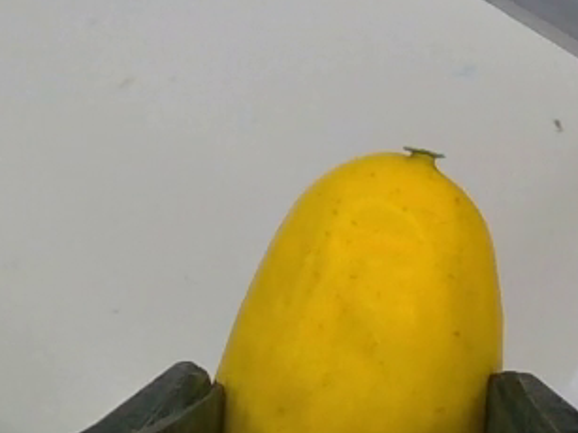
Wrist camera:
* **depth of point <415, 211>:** 137 millimeters
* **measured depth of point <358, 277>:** 130 millimeters
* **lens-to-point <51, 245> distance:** 553 millimeters
